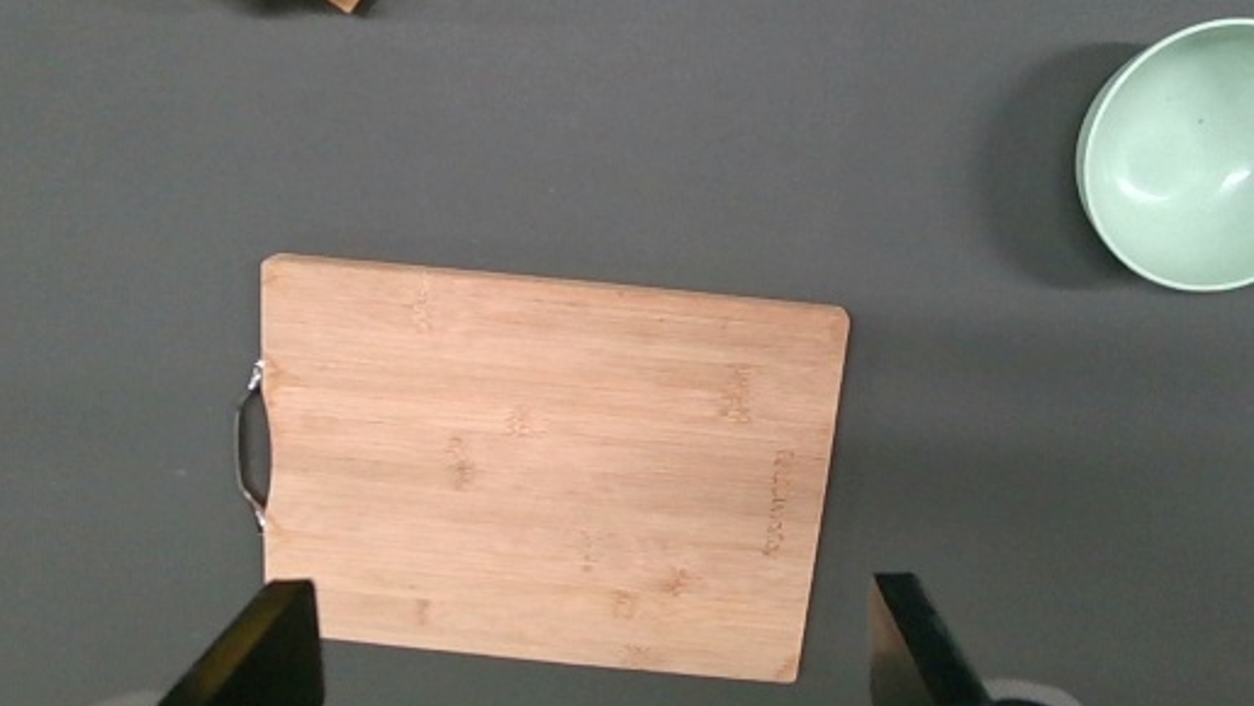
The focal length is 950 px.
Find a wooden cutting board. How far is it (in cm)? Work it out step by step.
Pixel: (529, 466)
Endpoints: (274, 444), (824, 495)
Apparent size = sqrt((824 - 274)^2 + (495 - 444)^2) = 552 px
Real size: about 32.7 cm
Distance from the camera = focal length * real size / apparent size = 950 * 32.7 / 552 = 56.3 cm
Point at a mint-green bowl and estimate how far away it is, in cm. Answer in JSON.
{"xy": [1221, 142], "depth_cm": 50.4}
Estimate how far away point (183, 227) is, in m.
0.539
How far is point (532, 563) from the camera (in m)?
0.571
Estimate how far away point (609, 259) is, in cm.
53.8
